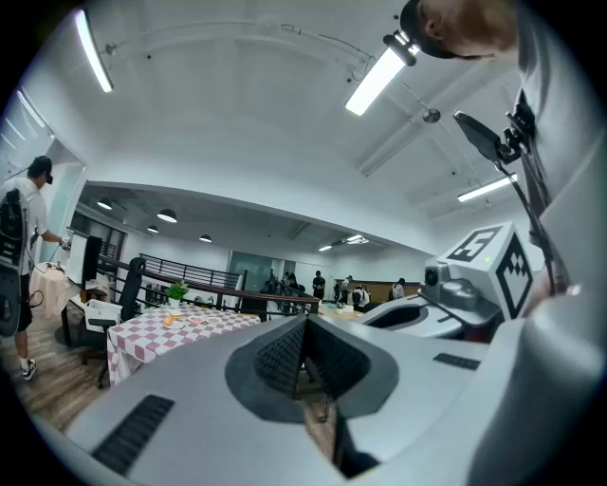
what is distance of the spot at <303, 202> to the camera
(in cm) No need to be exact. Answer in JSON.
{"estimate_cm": 208}

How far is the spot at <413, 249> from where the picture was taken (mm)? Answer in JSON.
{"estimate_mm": 2683}

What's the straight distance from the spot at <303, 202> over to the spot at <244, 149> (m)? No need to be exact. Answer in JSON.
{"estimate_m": 1.33}

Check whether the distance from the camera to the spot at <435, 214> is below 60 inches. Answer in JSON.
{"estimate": false}

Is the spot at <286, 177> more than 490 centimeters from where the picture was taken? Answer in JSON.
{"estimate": false}

